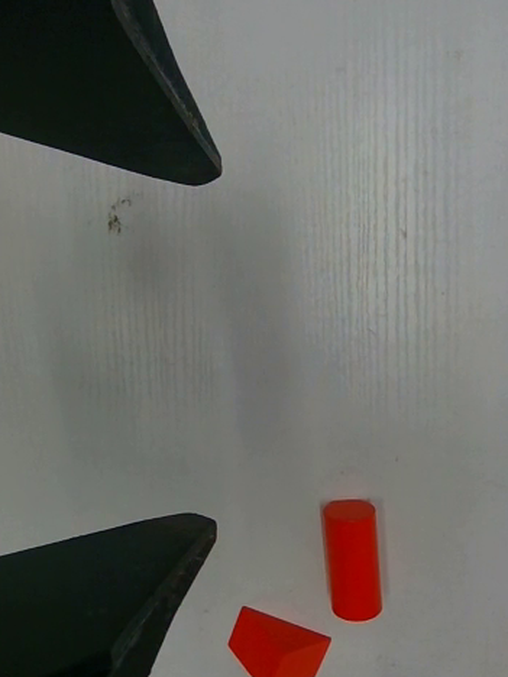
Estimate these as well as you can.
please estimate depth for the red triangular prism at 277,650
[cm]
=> 25.6
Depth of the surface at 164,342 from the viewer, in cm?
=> 26.6
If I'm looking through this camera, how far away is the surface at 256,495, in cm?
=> 27.0
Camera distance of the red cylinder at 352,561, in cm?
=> 24.5
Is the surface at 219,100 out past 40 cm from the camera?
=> no
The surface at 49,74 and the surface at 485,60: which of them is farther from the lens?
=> surface at 485,60
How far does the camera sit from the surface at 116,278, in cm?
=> 26.5
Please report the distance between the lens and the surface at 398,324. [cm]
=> 25.3
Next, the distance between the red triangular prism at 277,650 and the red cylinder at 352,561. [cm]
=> 5.8
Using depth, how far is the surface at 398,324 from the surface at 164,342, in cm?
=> 10.8
